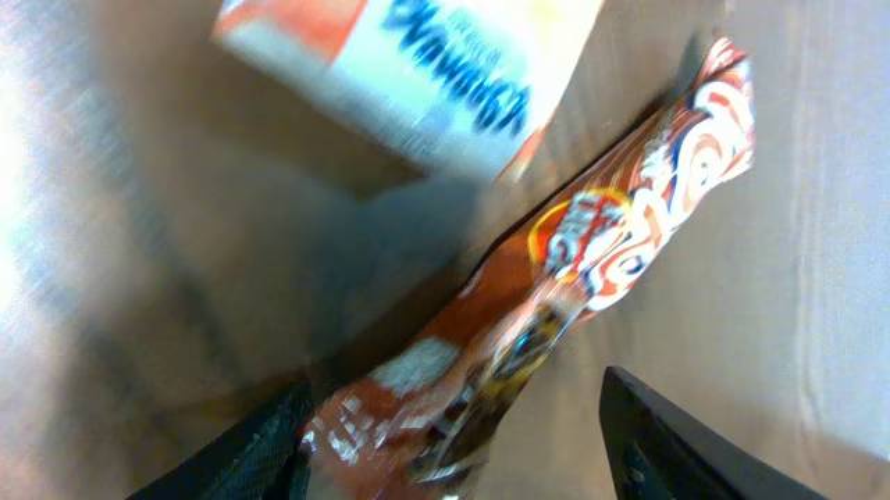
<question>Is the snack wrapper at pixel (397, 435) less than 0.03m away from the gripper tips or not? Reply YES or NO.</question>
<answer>YES</answer>
